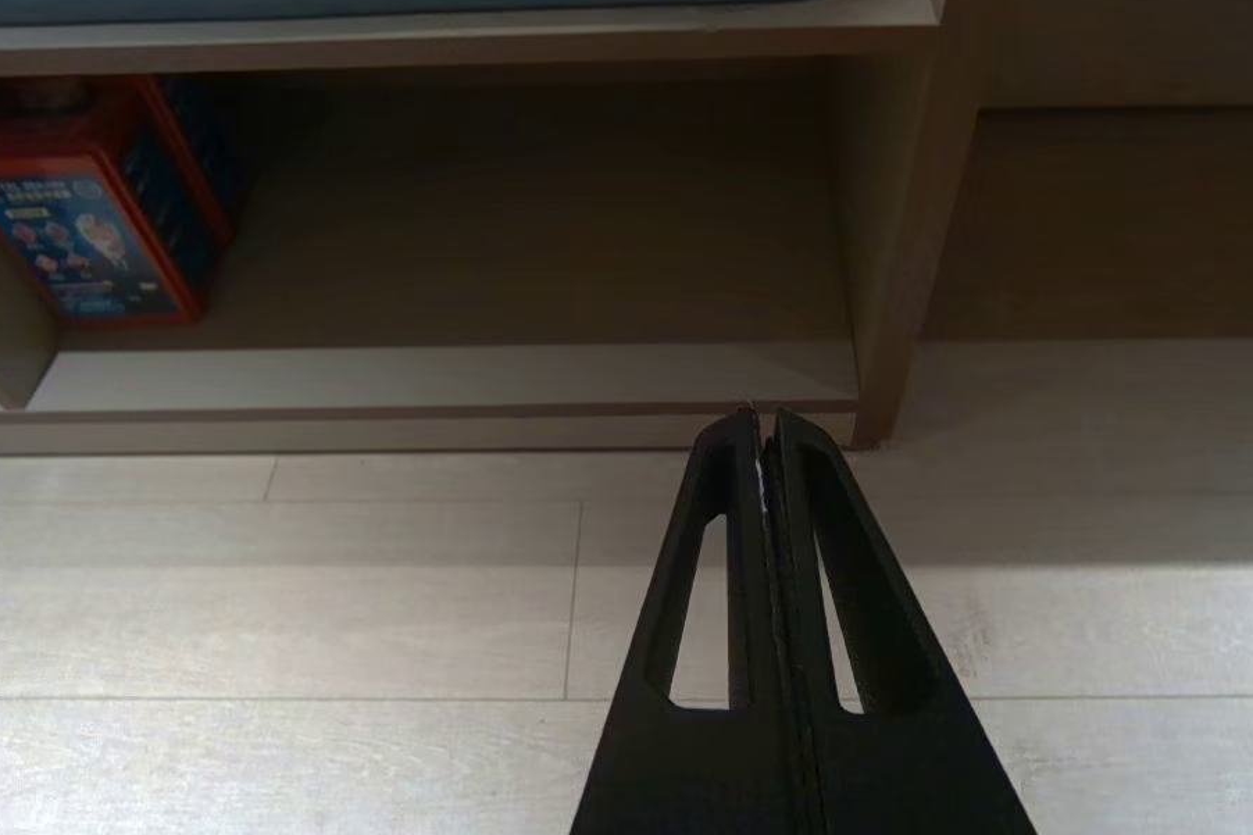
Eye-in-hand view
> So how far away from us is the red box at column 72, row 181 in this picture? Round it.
76 cm
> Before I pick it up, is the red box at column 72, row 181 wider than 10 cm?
yes
